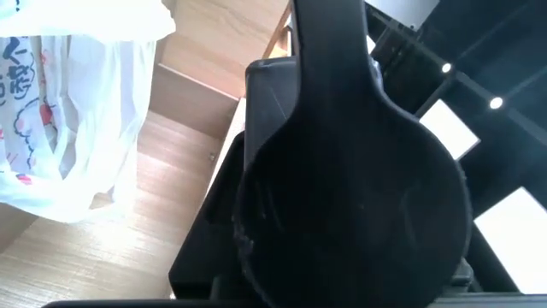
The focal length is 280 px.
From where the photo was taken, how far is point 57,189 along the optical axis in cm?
36.4

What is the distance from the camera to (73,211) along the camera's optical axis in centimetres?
34.9

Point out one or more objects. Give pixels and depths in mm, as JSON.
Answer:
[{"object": "packet", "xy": [92, 111], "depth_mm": 416}]

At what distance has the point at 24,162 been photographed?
0.36m

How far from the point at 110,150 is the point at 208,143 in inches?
14.48

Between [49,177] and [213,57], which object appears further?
[213,57]

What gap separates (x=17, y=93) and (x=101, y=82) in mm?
105

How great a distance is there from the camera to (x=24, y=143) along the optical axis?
355mm

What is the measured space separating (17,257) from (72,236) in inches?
2.72

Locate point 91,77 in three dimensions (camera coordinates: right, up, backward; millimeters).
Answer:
(-252, 105, -387)

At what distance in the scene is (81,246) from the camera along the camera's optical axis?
17.81 inches

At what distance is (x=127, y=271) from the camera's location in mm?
458

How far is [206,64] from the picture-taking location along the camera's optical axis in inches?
28.65

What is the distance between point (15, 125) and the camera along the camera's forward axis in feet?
1.08

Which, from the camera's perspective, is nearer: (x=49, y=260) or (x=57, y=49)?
(x=57, y=49)

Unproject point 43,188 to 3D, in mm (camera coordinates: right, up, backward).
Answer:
(-288, -45, -347)

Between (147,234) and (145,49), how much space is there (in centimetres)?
32.7

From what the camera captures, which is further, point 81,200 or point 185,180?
point 185,180
